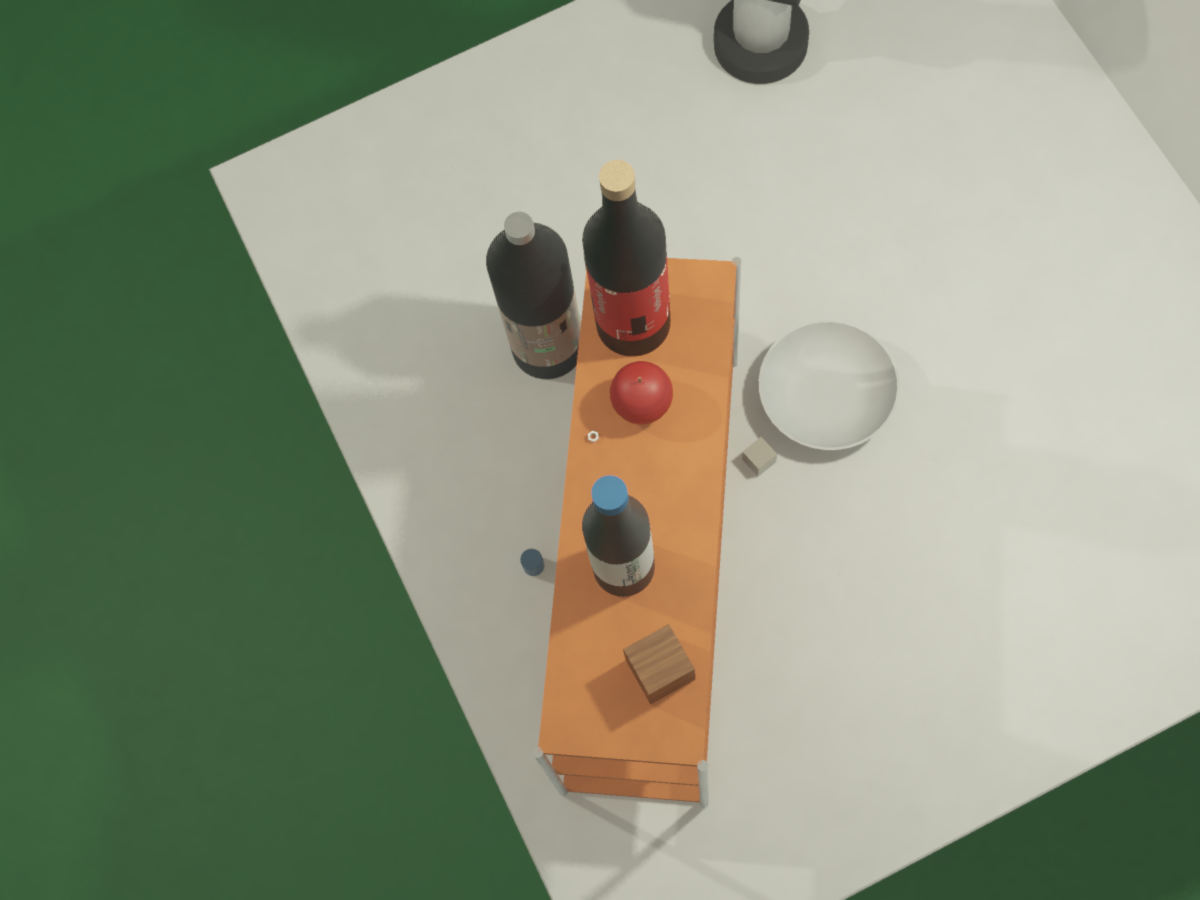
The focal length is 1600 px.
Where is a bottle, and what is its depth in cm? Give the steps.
Position in the image: (535, 296)
Edges: (498, 306), (573, 284)
Size in pixels = √((573 − 498)² + (306 − 284)²) = 78 px
Physical size ≈ 8.4 cm
Depth = focal length × physical size / size in pixels = 1600 × 8.4 / 78 = 172.3 cm
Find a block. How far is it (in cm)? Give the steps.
Position in the image: (659, 664)
Edges: (644, 637), (674, 690)
Size in pixels = √((674 − 644)² + (690 − 637)²) = 61 px
Physical size ≈ 5.5 cm
Depth = focal length × physical size / size in pixels = 1600 × 5.5 / 61 = 144.3 cm
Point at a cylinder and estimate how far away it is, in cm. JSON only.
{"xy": [532, 562], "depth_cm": 180.1}
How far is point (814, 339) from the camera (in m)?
1.88
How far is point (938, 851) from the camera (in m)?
2.35
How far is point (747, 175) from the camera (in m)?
1.98
